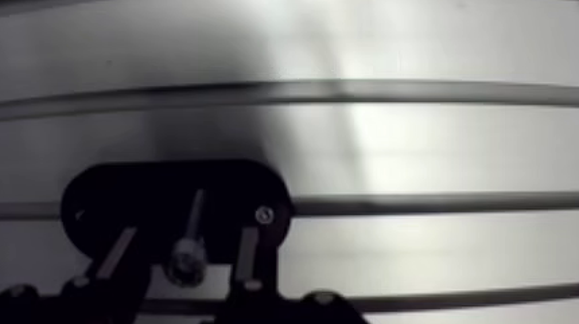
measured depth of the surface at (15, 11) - 21.0cm
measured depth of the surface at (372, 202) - 22.9cm
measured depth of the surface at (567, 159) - 21.8cm
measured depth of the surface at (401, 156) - 21.9cm
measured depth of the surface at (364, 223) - 22.6cm
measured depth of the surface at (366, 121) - 21.6cm
